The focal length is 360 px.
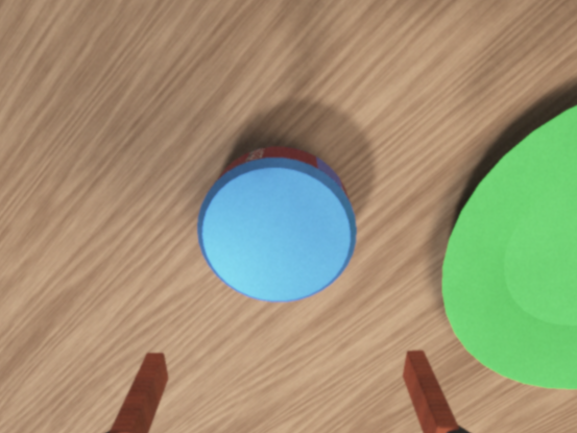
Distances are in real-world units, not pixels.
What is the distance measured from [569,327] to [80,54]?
0.343m

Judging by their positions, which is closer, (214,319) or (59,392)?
(214,319)

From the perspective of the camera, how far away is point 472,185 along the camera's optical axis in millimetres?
209

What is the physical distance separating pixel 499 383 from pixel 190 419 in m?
0.242

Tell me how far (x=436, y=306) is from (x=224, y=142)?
17.6cm

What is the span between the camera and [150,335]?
260 mm

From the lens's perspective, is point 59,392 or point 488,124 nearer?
point 488,124

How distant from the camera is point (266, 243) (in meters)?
0.189

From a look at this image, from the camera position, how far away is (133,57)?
18.8 cm

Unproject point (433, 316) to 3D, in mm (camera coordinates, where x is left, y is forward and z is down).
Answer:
(-100, 246, 69)

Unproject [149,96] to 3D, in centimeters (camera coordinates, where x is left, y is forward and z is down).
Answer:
(7.5, 19.5, -6.5)

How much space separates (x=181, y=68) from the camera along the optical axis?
18.9 centimetres

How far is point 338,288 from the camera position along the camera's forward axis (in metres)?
0.239

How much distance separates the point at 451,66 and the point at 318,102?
7.1 cm

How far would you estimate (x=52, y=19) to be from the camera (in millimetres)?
182

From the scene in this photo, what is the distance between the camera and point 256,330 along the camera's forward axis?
255mm
